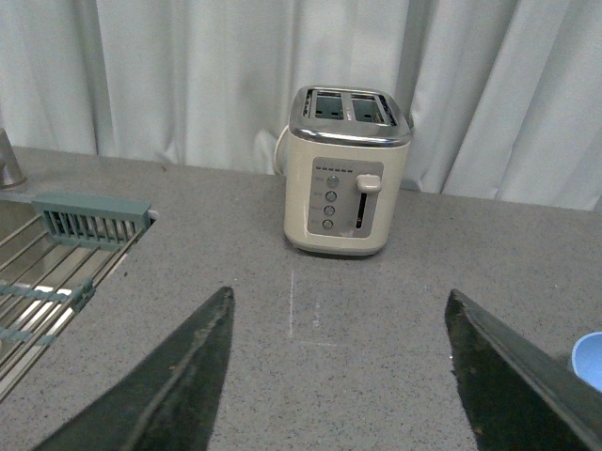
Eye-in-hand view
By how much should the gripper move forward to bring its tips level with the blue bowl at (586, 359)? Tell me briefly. It's 17.5 cm.
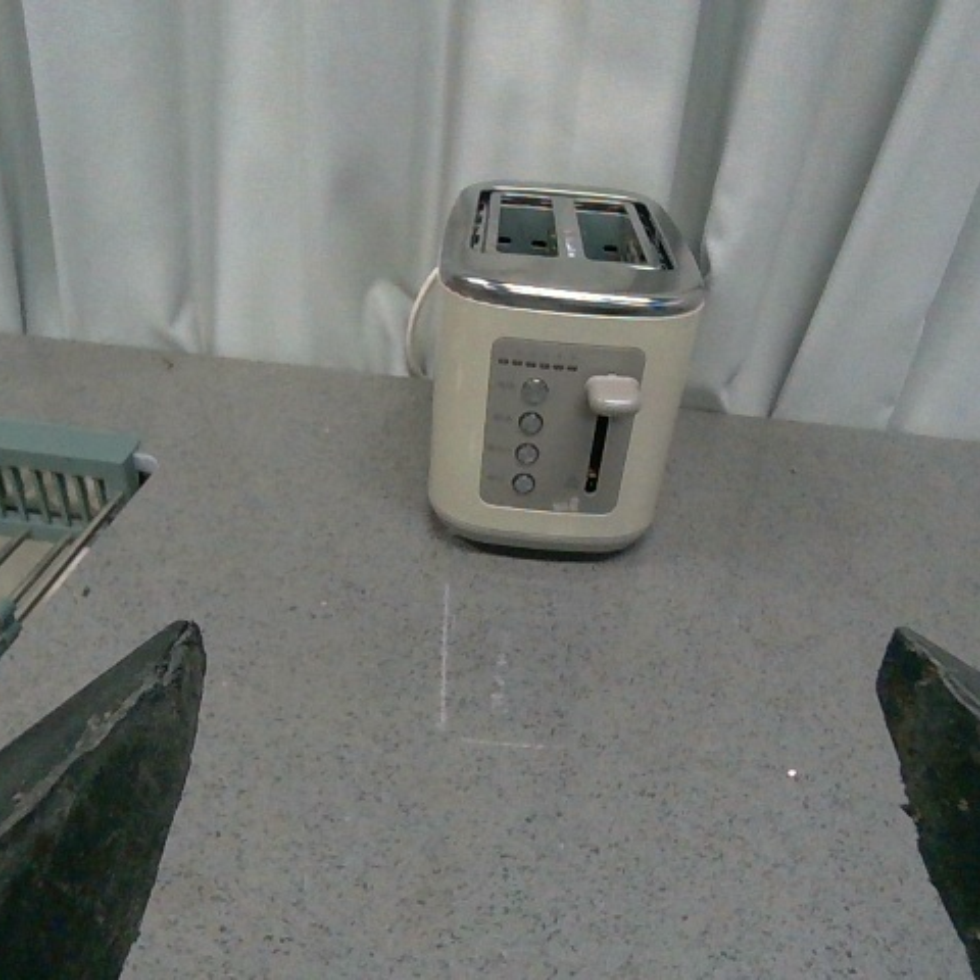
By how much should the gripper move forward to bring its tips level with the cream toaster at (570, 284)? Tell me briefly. It's 35.8 cm.
